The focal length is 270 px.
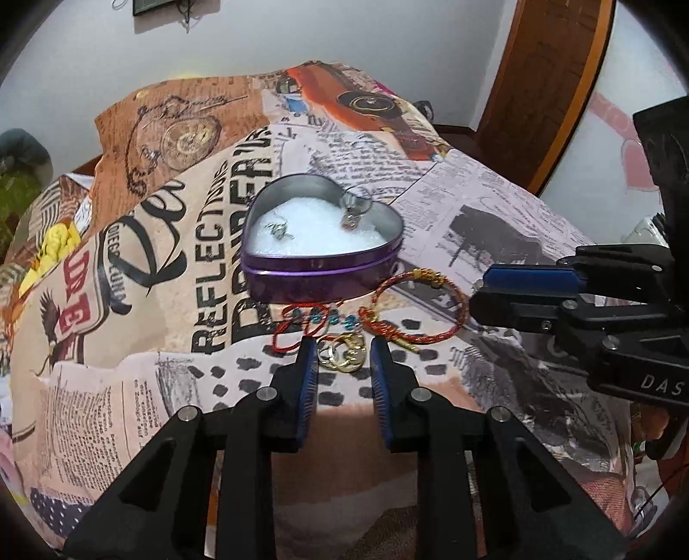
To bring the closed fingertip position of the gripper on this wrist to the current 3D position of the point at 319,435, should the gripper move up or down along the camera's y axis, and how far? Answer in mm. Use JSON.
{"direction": "down", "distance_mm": 32}

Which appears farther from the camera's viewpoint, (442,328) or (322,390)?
(442,328)

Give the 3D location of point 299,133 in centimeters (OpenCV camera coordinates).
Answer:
(-6.4, -20.6, 33.5)

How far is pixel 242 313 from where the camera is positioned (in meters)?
0.139

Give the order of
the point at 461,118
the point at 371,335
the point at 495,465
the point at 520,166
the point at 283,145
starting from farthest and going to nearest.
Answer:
1. the point at 461,118
2. the point at 520,166
3. the point at 283,145
4. the point at 371,335
5. the point at 495,465

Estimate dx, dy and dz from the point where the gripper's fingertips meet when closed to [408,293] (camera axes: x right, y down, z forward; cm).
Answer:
(4.0, -2.5, 3.2)

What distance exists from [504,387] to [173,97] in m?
0.675

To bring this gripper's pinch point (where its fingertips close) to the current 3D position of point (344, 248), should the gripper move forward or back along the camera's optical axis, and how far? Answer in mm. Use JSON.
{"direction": "forward", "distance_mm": 24}

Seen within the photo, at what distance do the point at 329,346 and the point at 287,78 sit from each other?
2.473ft

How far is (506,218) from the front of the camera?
0.222 meters

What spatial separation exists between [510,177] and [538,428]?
80.96 inches

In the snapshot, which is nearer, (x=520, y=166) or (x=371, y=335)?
(x=371, y=335)

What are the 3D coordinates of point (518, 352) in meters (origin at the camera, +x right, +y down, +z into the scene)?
(0.099, 0.043, 0.123)

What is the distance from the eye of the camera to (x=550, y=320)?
0.264 ft

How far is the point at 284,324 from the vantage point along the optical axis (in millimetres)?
136

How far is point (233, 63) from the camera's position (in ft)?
2.873

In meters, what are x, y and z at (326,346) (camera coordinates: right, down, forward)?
(-0.009, 0.035, 0.130)

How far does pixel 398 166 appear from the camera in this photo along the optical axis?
0.265 meters

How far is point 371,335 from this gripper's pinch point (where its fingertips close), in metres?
0.016

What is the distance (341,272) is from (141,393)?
133mm

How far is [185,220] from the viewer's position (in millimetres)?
212

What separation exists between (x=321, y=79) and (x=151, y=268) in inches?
25.95

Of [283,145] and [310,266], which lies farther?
[283,145]

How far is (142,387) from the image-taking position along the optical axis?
10.3cm

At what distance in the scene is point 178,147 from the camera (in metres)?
0.378

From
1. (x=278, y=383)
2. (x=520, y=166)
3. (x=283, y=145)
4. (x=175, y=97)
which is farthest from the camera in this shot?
(x=520, y=166)

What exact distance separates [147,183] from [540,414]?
1.856 ft
